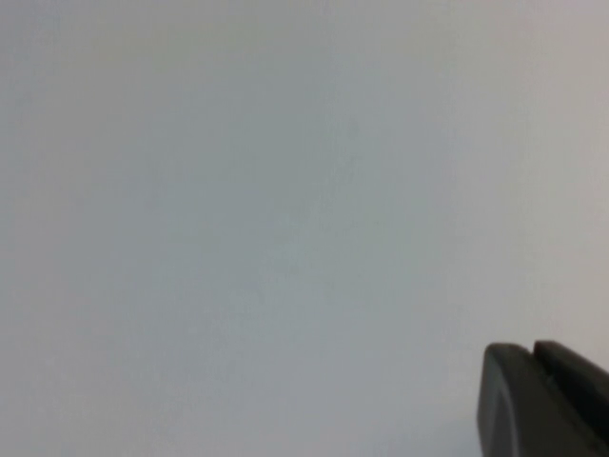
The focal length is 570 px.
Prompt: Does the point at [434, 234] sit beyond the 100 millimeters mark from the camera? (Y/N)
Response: Y

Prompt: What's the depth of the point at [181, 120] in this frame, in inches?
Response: 12.8 inches

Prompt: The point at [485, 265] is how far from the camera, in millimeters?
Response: 312 millimeters

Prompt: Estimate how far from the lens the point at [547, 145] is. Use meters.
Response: 0.319 meters

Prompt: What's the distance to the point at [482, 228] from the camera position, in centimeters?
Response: 31.4 centimeters

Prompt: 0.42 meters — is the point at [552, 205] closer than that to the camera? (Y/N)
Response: Y

